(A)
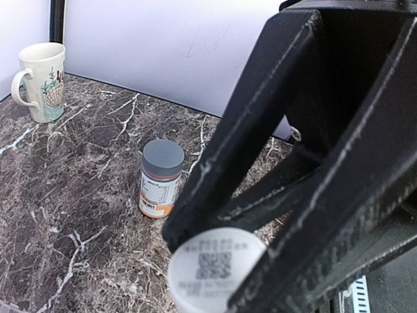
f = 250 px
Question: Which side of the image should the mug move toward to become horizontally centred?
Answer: right

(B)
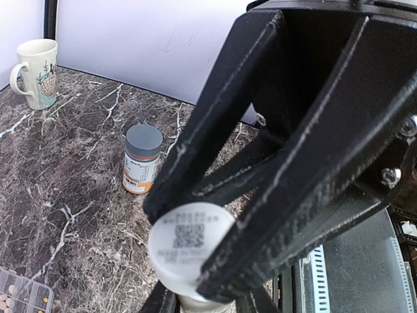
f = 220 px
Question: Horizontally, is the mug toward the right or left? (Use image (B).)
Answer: left

